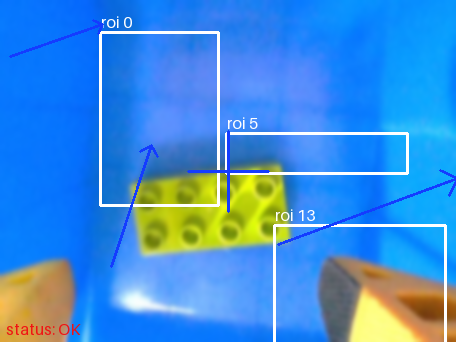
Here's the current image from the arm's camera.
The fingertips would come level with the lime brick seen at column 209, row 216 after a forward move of 0.055 m.
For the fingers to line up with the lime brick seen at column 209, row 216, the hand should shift 0.006 m right.
